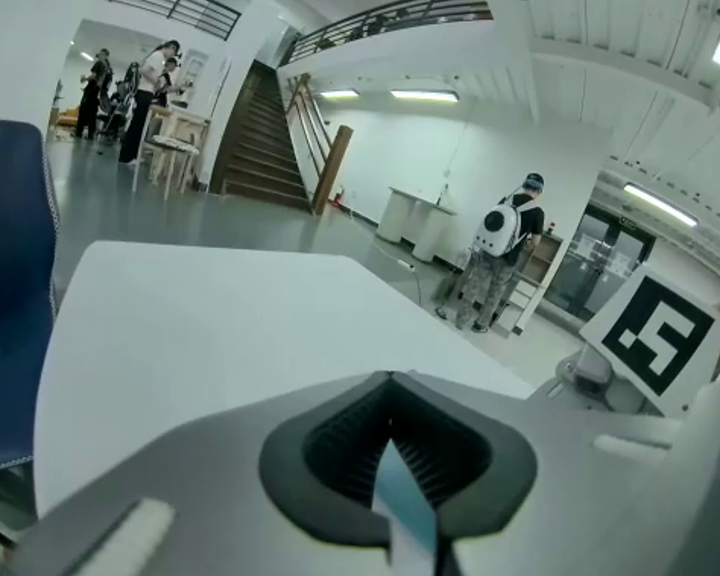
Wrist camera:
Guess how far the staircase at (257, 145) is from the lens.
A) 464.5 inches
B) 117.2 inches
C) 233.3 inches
B) 117.2 inches

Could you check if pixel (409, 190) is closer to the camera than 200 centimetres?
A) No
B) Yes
A) No

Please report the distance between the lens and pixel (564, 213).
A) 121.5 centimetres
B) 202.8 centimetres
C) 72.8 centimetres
B) 202.8 centimetres

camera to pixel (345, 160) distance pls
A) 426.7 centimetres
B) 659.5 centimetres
A) 426.7 centimetres

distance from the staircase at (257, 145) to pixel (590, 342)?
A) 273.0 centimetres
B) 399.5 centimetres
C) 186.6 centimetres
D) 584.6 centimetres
B) 399.5 centimetres

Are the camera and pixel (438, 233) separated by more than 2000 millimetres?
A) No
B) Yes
B) Yes

